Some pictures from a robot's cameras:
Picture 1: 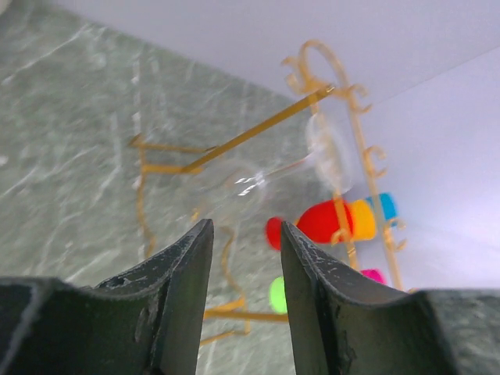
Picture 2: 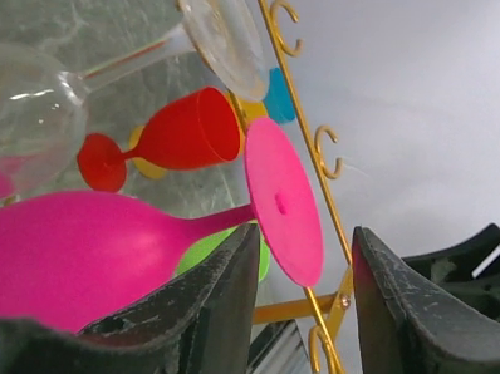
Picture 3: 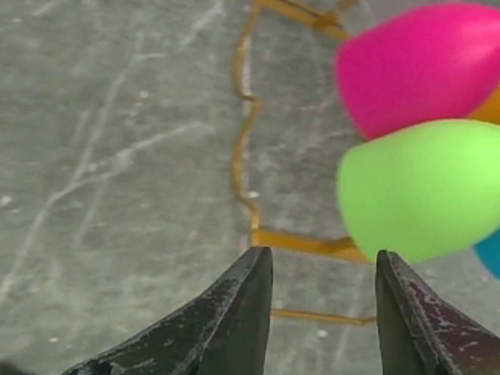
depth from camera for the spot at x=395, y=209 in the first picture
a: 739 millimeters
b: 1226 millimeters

a: 739 millimeters

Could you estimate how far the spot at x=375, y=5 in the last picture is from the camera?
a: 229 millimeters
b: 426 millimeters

b: 426 millimeters

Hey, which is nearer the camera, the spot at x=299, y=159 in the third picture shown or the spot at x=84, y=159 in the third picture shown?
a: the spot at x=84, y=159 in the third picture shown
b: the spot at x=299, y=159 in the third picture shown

a: the spot at x=84, y=159 in the third picture shown

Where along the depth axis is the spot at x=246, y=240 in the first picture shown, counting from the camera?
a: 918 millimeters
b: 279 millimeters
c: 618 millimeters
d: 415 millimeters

c: 618 millimeters

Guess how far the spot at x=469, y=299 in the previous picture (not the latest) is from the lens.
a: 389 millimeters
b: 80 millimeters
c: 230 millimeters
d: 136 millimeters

a: 389 millimeters

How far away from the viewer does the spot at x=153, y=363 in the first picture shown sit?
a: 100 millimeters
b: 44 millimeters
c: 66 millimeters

c: 66 millimeters

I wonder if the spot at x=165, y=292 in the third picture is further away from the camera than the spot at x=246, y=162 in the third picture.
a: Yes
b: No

b: No

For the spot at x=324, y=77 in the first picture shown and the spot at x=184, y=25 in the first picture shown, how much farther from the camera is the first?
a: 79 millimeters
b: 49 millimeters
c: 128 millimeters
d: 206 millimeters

d: 206 millimeters

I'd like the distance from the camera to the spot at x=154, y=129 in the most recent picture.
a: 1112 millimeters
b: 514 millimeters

b: 514 millimeters

